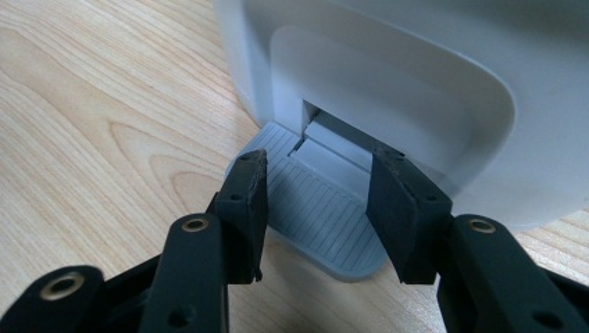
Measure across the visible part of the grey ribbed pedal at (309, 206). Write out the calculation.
Physical size ≈ 6.7 cm
Edge pixels: (248, 144), (373, 271)
Size in pixels = √((373 - 248)² + (271 - 144)²) = 178 px
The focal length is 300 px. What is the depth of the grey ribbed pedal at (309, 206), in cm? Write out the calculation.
Depth = focal length × physical size / size in pixels = 300 × 6.7 / 178 = 11.3 cm
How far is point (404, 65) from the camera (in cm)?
6.6
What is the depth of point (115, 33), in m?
0.179
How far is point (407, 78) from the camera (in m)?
0.069
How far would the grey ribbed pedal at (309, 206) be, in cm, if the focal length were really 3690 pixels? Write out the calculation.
Depth = focal length × physical size / size in pixels = 3690 × 6.7 / 178 = 138.9 cm
